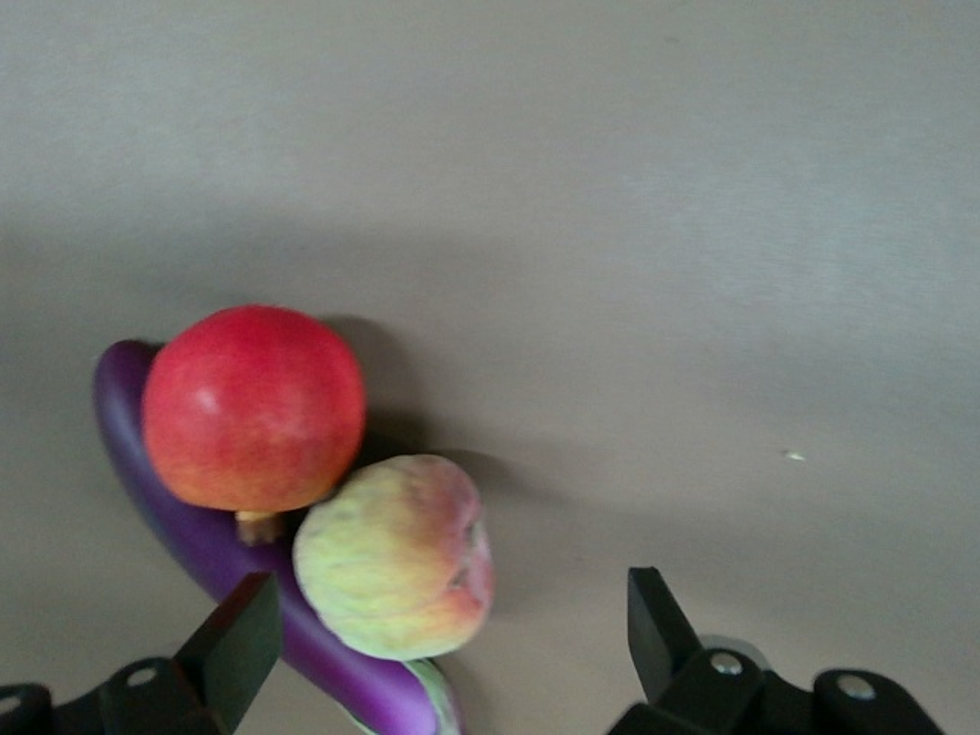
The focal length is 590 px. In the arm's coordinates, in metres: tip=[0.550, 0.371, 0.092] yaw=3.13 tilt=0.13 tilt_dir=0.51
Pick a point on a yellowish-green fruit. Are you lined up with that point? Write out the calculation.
Yellowish-green fruit: at (395, 555)
Spot straight below the gripper: (482, 496)
Error right in the image ≈ -0.025 m
Error up in the image ≈ -0.007 m
Image right, in the arm's axes = (cos(yaw), sin(yaw)) = (cos(3.13), sin(3.13)) = (-1.000, 0.012)
Image up, in the arm's axes = (-sin(yaw), cos(yaw)) = (-0.012, -1.000)
Move = error right × image right + error up × image up = -0.025 × (-1.000, 0.012) + (-0.007) × (-0.012, -1.000) = (0.025, 0.007) m
Target = tip + move = (0.550, 0.371) + (0.025, 0.007) = (0.575, 0.378) m
Length of the move = √(0.025² + 0.007²) = 0.026 m
Lined up (within 0.02 m)? 0.026 ≥ 0.02, so no
